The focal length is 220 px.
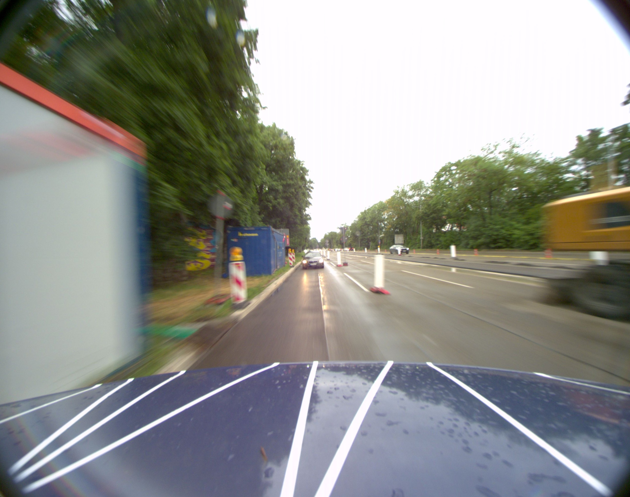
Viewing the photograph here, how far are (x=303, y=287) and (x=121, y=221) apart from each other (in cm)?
782

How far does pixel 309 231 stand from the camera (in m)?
52.1

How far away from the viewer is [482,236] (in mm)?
31807

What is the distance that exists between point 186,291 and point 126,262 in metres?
6.99

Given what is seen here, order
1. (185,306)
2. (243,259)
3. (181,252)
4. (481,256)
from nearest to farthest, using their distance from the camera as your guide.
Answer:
1. (185,306)
2. (181,252)
3. (243,259)
4. (481,256)

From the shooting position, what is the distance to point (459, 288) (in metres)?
8.01

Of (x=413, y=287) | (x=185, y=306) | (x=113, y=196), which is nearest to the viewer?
(x=113, y=196)

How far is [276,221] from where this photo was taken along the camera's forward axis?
3154cm

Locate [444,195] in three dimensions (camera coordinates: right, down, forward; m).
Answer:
(21.70, -9.30, 37.41)

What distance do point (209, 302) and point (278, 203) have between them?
913 inches

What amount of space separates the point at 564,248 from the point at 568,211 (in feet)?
2.55

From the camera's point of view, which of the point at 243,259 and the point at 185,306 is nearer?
the point at 185,306

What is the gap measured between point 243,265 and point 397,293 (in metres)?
8.28

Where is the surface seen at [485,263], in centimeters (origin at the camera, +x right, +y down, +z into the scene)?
(1237, 92, 1618)

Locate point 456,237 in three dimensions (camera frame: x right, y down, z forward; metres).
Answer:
(24.94, -2.33, 39.47)

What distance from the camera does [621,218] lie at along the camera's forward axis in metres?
3.87

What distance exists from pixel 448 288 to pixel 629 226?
16.0ft

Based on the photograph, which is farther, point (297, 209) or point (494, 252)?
point (297, 209)

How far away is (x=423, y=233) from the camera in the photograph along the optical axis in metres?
52.5

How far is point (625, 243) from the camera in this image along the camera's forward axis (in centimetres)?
384

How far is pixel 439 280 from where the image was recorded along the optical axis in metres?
9.96

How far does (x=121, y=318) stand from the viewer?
8.13ft
